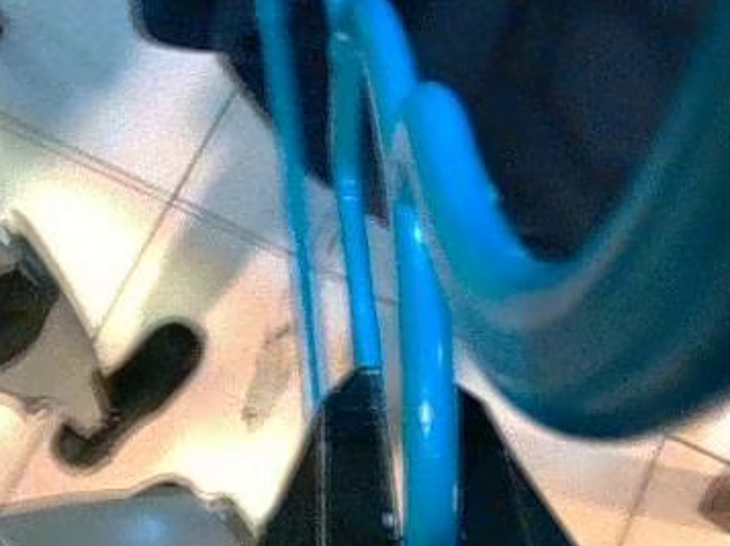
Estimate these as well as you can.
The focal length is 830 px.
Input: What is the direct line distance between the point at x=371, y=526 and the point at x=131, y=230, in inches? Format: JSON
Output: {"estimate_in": 33}
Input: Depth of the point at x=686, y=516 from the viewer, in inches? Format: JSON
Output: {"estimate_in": 30}
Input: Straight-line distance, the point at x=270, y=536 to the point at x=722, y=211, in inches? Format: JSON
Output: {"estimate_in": 2}
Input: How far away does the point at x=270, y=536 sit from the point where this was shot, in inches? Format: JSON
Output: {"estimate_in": 3}
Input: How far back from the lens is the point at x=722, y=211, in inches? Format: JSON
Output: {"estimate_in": 3}
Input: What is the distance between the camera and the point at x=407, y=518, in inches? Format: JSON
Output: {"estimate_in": 3}
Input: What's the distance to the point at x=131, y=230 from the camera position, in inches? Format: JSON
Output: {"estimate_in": 34}
